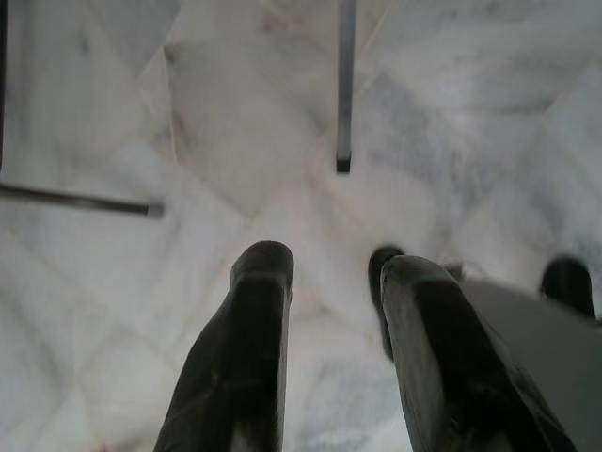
Input: What's the camera's distance to point column 313, row 29?
(a) 65 cm
(b) 32 cm
Output: a
Input: What's the camera's distance to point column 360, row 343?
(a) 65 cm
(b) 36 cm
(c) 116 cm
(d) 207 cm
Output: a
Input: What's the camera's distance to point column 547, row 236?
(a) 95 cm
(b) 62 cm
Output: b
Input: What's the camera's distance to point column 576, row 241?
(a) 27 cm
(b) 94 cm
(c) 62 cm
(d) 41 cm
Output: c
Input: What's the camera's distance to point column 399, row 87?
(a) 64 cm
(b) 119 cm
(c) 34 cm
(d) 18 cm
Output: a
Input: What's the camera's distance to point column 394, row 284?
(a) 9 cm
(b) 6 cm
(c) 2 cm
(d) 4 cm
Output: a
Input: In the actual world, point column 360, row 343 is how far from point column 394, row 284?
(a) 232 cm
(b) 30 cm
(c) 59 cm
(d) 117 cm
Output: c
Input: Say the depth of point column 525, row 187.
(a) 123 cm
(b) 62 cm
Output: b
